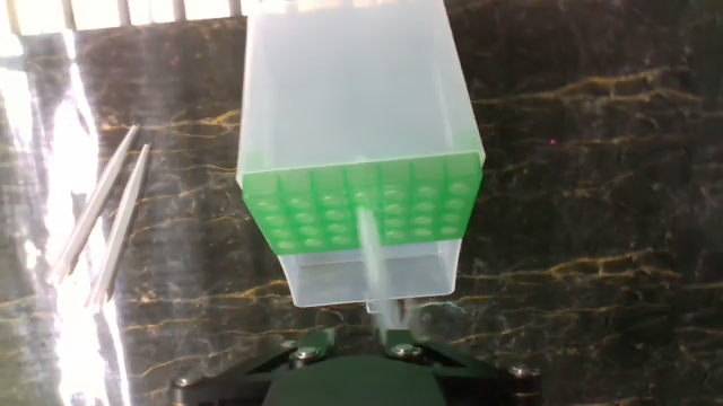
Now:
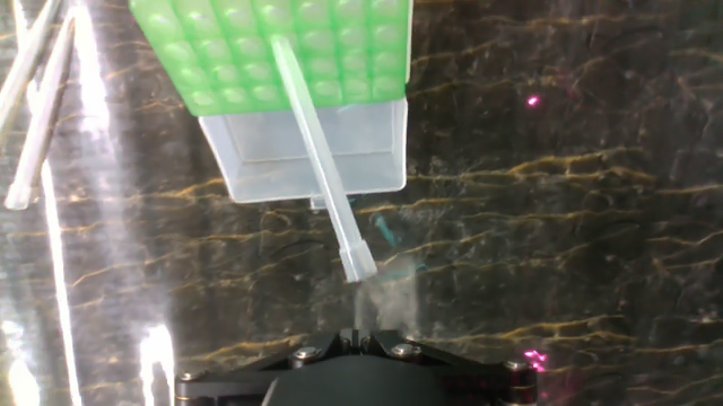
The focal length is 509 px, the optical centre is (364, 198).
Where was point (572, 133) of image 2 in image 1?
[604, 237]
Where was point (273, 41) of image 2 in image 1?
[359, 211]
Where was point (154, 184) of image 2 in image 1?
[219, 286]
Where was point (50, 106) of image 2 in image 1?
[126, 222]
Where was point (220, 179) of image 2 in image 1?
[280, 283]
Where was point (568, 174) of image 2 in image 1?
[601, 273]
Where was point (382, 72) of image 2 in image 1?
[446, 224]
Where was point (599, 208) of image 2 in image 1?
[629, 302]
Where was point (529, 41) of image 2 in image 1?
[564, 159]
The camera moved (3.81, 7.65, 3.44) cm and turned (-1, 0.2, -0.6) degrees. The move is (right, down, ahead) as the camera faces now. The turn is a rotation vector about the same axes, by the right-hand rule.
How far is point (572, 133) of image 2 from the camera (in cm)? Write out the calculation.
In image 1: (604, 237)
Lens distortion: small
Corrected for the turn = (604, 237) rotated by (1, -0.2, 0.6) degrees = (601, 231)
Shift in y = 231 - 133 = 98 px
Pixels from centre = 231 - 198 = 33 px
Depth = (focal length · move down - pixels from centre · move ahead) / shift = (509 · 7.65 - 33 · 3.44) / 98 = (3893.85 - 113.52) / 98 = 3780.33 / 98 = 38.6 cm
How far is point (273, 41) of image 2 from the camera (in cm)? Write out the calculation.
In image 1: (359, 211)
Lens distortion: small
Corrected for the turn = (359, 211) rotated by (1, -0.2, 0.6) degrees = (357, 202)
Shift in y = 202 - 41 = 161 px
Pixels from centre = 202 - 198 = 4 px
Depth = (focal length · move down - pixels from centre · move ahead) / shift = (509 · 7.65 - 4 · 3.44) / 161 = (3893.85 - 13.76) / 161 = 3880.09 / 161 = 24.1 cm
